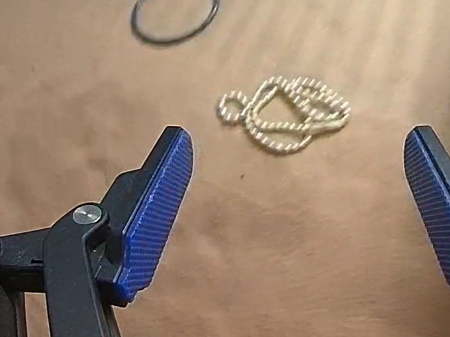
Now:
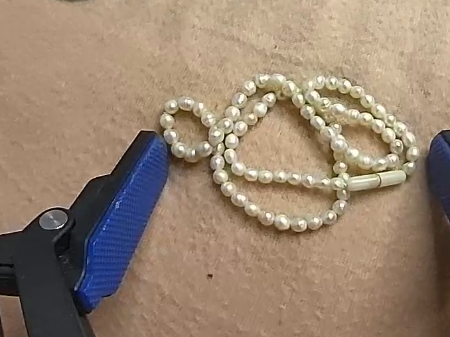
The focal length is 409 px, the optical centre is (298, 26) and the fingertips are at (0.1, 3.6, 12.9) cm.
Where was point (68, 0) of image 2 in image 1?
[160, 46]
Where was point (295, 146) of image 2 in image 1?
[285, 112]
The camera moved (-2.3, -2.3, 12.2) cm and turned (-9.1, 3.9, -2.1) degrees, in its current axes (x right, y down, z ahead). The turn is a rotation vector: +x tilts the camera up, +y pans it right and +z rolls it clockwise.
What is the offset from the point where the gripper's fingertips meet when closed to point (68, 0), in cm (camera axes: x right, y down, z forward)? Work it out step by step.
In image 1: (160, 46)
Lens distortion: too large to triangulate
Depth ≈ 14.6 cm
Right of the camera ≈ -9.3 cm
Down from the camera ≈ -1.0 cm
Offset = (right, down, depth) - fingertips = (-9.3, -1.0, 14.6) - (0.1, 3.6, 12.9) = (-9.4, -4.6, 1.7) cm
Between the fingers? no
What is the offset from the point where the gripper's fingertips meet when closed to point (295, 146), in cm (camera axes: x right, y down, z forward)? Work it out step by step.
In image 1: (285, 112)
Lens distortion: small
With the camera's turn undone = (285, 112) rotated by (9.1, -3.9, 2.1) degrees = (256, 45)
Disparity in y = 45 - 146 = -101 px
Pixels from centre = 45 - 26 = 19 px
Depth = (focal length × move down - pixels from centre × move ahead) / disparity = (409 × (-2.3) - 19 × 12.2) / (-101) = (-940.7 - 231.8) / (-101) = -1172.5 / (-101) = 11.6 cm
Right of the camera = (x - centre x) × depth / focal length = (295 - 298) × 11.6 / 409 = -0.1 cm
Down from the camera = (y - centre y) × depth / focal length = (146 - 26) × 11.6 / 409 = 3.4 cm
Offset = (right, down, depth) - fingertips = (-0.1, 3.4, 11.6) - (0.1, 3.6, 12.9) = (-0.2, -0.2, -1.3) cm
Between the fingers? yes
